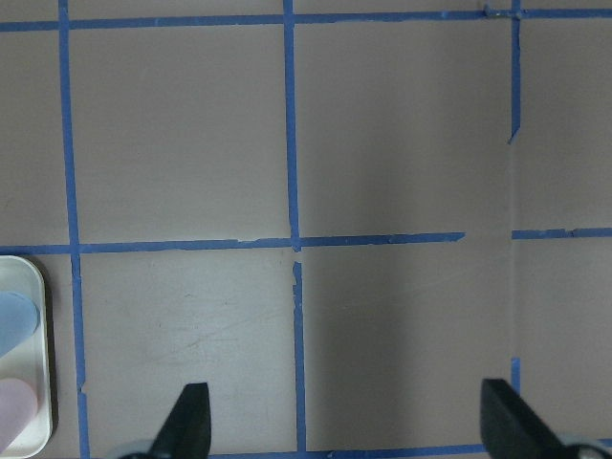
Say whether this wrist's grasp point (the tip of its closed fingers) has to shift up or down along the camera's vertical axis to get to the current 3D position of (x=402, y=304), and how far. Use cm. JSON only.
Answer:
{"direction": "down", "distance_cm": 2.6}

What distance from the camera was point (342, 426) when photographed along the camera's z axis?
498mm

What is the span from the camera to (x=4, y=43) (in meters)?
0.473

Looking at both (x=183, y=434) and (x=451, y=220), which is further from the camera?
(x=451, y=220)

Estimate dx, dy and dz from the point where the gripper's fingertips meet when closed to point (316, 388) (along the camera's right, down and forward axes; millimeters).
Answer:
(-5, 121, 335)

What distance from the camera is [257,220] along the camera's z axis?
48.6 centimetres

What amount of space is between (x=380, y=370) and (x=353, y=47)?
1.170ft

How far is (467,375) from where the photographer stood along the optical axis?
1.628ft

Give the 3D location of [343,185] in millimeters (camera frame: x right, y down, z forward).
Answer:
(37, -48, 485)

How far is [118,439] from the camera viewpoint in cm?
49.6

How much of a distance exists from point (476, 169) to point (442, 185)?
0.041 meters

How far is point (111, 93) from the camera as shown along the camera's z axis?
0.477 meters

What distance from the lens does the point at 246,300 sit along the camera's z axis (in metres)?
0.490

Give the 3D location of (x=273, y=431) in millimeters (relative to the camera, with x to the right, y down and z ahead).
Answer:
(-42, 229, 498)

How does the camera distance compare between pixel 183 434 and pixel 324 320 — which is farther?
pixel 324 320

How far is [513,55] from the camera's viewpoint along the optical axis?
1.574 ft

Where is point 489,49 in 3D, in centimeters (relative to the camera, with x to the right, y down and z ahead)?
(19.4, -19.5, 47.9)

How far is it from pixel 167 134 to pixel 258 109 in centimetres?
10.2

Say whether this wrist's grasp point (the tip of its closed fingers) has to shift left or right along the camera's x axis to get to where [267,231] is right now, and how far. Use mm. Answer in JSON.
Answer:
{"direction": "left", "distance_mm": 59}

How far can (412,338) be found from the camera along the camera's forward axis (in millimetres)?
494

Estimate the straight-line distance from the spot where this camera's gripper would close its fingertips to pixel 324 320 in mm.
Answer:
334

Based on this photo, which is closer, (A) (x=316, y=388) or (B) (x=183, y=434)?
(B) (x=183, y=434)

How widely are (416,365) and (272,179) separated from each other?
0.862 ft

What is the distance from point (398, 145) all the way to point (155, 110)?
0.266m

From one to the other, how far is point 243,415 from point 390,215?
0.278m
